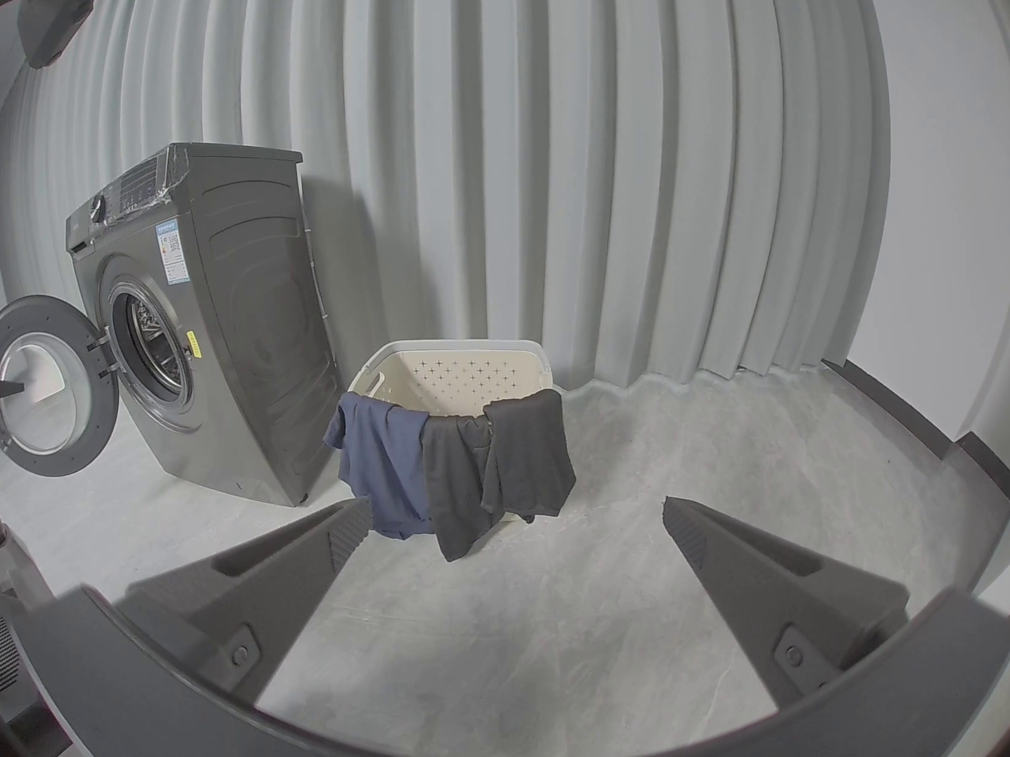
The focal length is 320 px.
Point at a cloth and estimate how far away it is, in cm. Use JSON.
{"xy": [454, 441], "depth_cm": 51.7}
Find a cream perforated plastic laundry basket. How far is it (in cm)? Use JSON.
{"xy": [437, 376], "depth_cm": 77.2}
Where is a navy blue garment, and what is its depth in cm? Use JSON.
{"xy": [377, 435], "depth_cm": 51.3}
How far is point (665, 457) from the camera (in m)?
0.834
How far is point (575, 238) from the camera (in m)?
0.909
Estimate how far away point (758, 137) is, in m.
0.758
